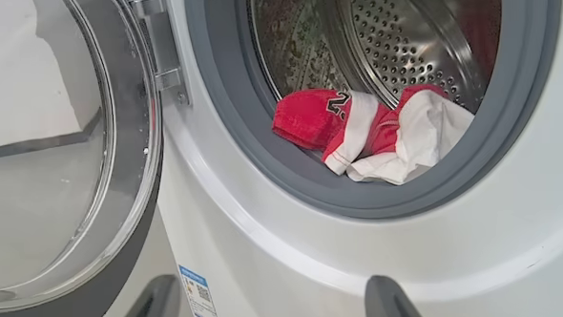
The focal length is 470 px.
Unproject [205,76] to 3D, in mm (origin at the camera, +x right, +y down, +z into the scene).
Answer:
(-76, -79, 477)

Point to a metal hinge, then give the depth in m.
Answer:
(162,32), 0.475 m

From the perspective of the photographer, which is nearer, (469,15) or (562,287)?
(562,287)

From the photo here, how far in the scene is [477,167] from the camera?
1.092 ft

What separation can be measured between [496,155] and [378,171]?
0.425 feet

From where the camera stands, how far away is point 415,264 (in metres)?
0.402

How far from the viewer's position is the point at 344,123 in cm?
48.0

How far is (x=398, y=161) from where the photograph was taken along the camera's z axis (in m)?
0.435

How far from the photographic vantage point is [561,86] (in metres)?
0.284

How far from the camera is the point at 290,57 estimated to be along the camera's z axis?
0.642 m

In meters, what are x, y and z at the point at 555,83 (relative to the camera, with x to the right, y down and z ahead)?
(0.159, -0.042, 0.286)

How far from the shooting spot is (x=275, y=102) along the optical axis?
512 millimetres

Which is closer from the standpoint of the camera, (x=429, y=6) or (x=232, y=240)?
(x=232, y=240)

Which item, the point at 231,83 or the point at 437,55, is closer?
the point at 231,83

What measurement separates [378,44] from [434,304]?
15.64 inches

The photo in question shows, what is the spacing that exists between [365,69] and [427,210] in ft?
1.163

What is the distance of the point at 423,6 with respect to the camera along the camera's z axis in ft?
2.101

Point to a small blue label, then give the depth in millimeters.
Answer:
(193, 295), 671 millimeters

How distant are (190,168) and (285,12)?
9.56 inches
